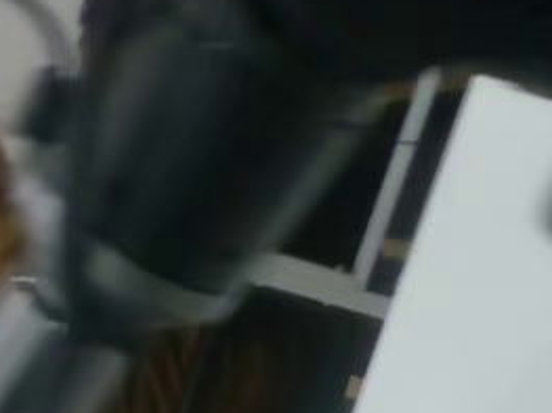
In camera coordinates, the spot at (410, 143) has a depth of 172.0 centimetres.
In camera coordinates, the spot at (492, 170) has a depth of 78.9 centimetres.
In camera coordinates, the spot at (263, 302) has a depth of 215.1 centimetres.
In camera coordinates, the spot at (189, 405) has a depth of 216.9 centimetres.
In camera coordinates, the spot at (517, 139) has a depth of 76.7 centimetres.
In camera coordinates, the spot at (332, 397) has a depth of 223.0 centimetres.
